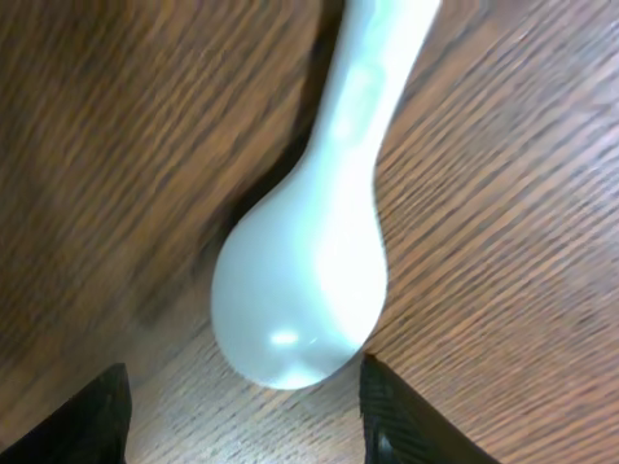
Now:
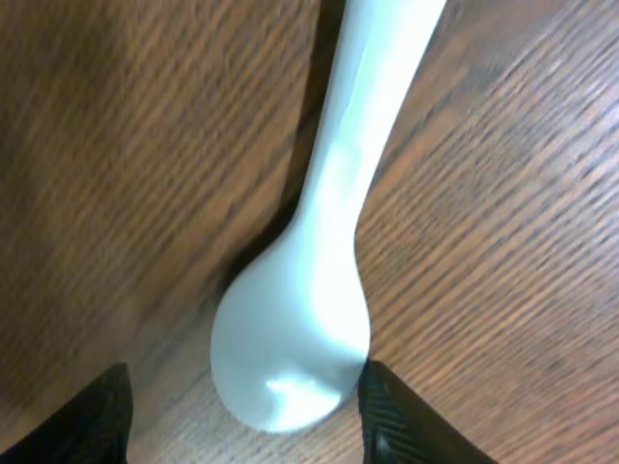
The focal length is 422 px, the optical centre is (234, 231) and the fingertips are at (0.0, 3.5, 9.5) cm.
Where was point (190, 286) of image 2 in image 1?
[190, 230]
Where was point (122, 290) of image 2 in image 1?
[117, 235]
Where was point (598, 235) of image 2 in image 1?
out of view
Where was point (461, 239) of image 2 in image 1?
[493, 177]
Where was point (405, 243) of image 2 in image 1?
[430, 182]
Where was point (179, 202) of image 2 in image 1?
[179, 135]
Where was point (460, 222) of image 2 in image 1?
[493, 157]
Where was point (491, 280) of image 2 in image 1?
[523, 224]
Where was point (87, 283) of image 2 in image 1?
[79, 227]
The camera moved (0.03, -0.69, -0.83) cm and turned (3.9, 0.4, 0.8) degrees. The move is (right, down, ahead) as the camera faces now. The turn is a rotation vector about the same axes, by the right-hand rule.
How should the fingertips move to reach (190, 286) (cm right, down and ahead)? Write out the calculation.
In image 1: (190, 230)
Lens distortion: small
With the camera's turn undone = (190, 230) rotated by (-3.9, -0.4, -0.8) degrees = (187, 259)
Shift in y = 259 - 286 = -27 px
Pixels from centre = 259 - 231 = 28 px
Depth = (focal length · move down - pixels from centre · move ahead) / shift = (422 · (-0.69) - 28 · (-0.83)) / (-27) = (-291.18 - (-23.24)) / (-27) = -267.94 / (-27) = 9.9 cm
Right of the camera = (x - centre x) · depth / focal length = (190 - 234) · 9.9 / 422 = -1.0 cm
Down from the camera = (y - centre y) · depth / focal length = (286 - 231) · 9.9 / 422 = 1.3 cm
Offset = (right, down, depth) - fingertips = (-1.0, 1.3, 9.9) - (0.0, 3.5, 9.5) = (-1.0, -2.2, 0.4) cm
Between the fingers? no
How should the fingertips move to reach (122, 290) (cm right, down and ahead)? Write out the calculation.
In image 1: (117, 235)
Lens distortion: small
With the camera's turn undone = (117, 235) rotated by (-3.9, -0.4, -0.8) degrees = (114, 265)
Shift in y = 265 - 290 = -25 px
Pixels from centre = 265 - 231 = 34 px
Depth = (focal length · move down - pixels from centre · move ahead) / shift = (422 · (-0.69) - 34 · (-0.83)) / (-25) = (-291.18 - (-28.22)) / (-25) = -262.96 / (-25) = 10.5 cm
Right of the camera = (x - centre x) · depth / focal length = (122 - 234) · 10.5 / 422 = -2.8 cm
Down from the camera = (y - centre y) · depth / focal length = (290 - 231) · 10.5 / 422 = 1.5 cm
Offset = (right, down, depth) - fingertips = (-2.8, 1.5, 10.5) - (0.0, 3.5, 9.5) = (-2.8, -2.0, 1.0) cm
Between the fingers? no
